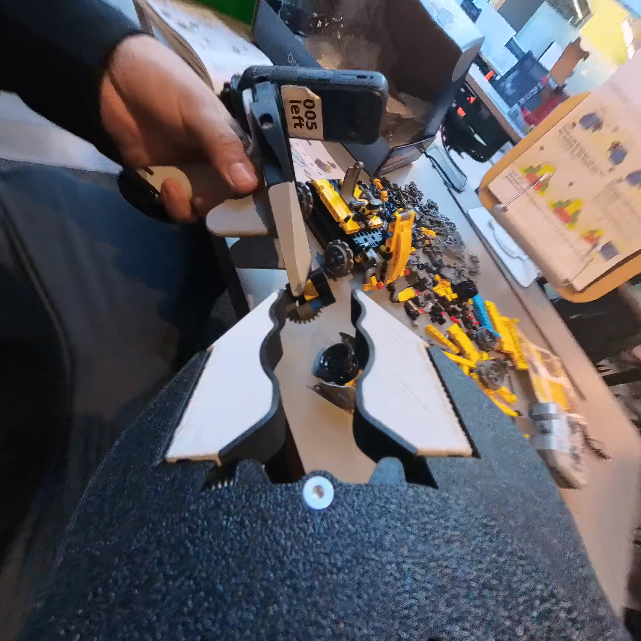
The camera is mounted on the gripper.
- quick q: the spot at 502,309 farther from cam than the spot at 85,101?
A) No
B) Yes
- B) Yes
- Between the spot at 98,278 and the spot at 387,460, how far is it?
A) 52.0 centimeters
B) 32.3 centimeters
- B) 32.3 centimeters
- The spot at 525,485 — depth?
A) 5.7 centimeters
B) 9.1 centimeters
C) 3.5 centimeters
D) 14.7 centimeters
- A) 5.7 centimeters
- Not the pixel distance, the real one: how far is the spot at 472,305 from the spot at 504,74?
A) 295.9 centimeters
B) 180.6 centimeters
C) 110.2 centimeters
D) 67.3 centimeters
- A) 295.9 centimeters
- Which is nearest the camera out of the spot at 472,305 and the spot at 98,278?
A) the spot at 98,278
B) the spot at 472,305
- A) the spot at 98,278
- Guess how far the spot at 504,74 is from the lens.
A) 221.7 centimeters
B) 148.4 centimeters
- A) 221.7 centimeters
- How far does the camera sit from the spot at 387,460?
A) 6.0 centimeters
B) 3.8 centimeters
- A) 6.0 centimeters
